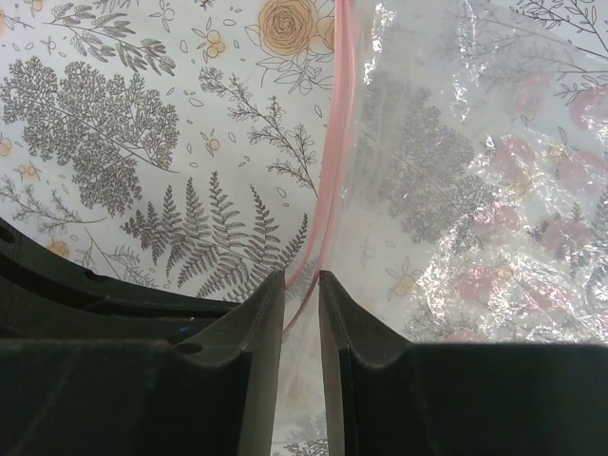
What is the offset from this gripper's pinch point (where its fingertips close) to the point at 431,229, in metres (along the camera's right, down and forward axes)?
(0.085, -0.021, 0.094)

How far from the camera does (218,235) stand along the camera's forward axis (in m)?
0.272

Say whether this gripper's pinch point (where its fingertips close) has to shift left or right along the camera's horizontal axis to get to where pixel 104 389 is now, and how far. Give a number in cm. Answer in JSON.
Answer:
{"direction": "left", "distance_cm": 1.6}

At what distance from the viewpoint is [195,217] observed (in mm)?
274

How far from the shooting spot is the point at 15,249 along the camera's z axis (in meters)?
0.119

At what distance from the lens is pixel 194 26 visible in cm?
25.4

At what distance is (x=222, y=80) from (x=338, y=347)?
0.227 m

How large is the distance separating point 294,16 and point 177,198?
0.486 feet

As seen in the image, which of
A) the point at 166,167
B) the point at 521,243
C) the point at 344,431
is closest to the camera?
the point at 344,431

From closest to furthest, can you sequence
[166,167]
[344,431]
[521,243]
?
[344,431] < [521,243] < [166,167]

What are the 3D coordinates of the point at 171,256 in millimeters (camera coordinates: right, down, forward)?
(-100, 18, 282)

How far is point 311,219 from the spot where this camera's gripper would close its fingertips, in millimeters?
112

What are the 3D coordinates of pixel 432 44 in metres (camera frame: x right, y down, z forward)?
(0.079, -0.116, 0.228)

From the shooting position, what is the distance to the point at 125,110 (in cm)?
27.2

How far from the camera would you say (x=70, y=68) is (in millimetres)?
276

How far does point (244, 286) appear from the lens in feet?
0.898

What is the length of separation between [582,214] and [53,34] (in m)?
0.385

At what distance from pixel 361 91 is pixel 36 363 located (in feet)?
0.783

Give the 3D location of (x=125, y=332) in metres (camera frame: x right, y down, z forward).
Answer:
(-0.060, 0.033, 0.124)

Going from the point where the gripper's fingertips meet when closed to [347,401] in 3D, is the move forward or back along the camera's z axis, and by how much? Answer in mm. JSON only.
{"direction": "back", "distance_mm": 83}

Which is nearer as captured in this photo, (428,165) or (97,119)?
(428,165)

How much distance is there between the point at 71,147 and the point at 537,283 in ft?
1.134

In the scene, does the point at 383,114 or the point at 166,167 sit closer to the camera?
the point at 383,114

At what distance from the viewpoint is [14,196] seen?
0.301 meters

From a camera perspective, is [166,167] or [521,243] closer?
[521,243]

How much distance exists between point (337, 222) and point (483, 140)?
0.105 meters

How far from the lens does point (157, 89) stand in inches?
10.46
